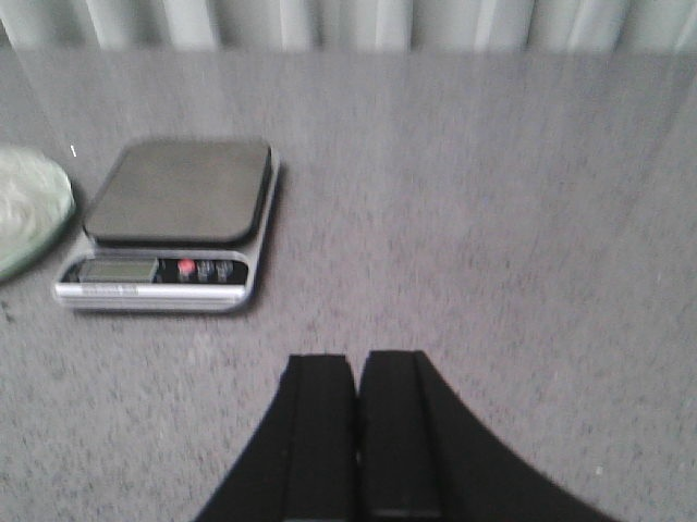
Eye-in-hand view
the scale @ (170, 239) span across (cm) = 14.4
